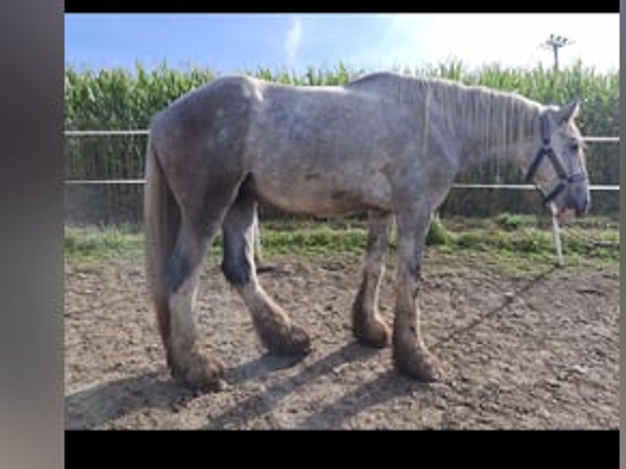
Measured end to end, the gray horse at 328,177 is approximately 2.43 m.
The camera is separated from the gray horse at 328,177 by 4.64 m.
